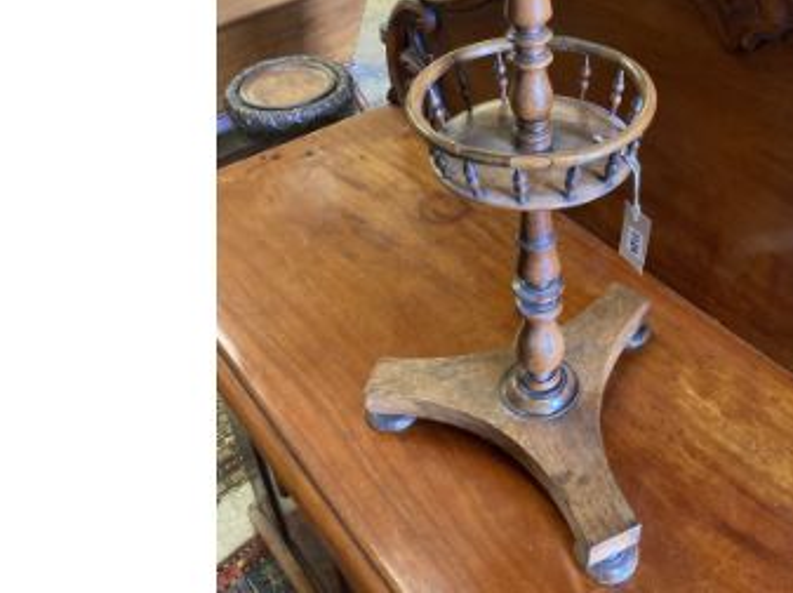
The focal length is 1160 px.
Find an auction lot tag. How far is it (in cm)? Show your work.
Location: (634, 236)
Edges: (631, 203), (638, 274)
Apparent size = √((638 − 631)² + (274 − 203)²) = 71 px
True size ≈ 6.7 cm
Distance from the camera = focal length × true size / apparent size = 1160 × 6.7 / 71 = 109.5 cm
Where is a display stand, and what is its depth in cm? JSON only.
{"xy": [525, 104], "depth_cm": 94.8}
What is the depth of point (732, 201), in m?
1.229
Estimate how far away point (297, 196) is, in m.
1.526
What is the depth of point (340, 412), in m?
1.195
